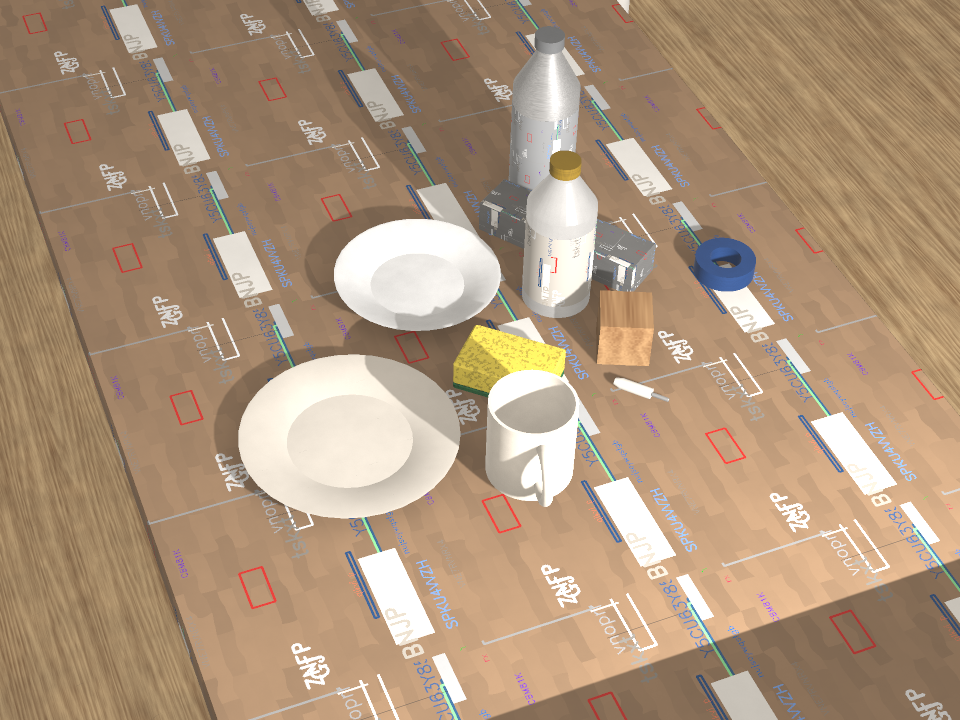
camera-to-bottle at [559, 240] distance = 1.6 m.
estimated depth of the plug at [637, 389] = 1.6 m.
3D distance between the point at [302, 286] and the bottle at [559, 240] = 0.3 m.
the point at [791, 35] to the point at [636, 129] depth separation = 1.4 m.
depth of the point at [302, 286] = 1.7 m.
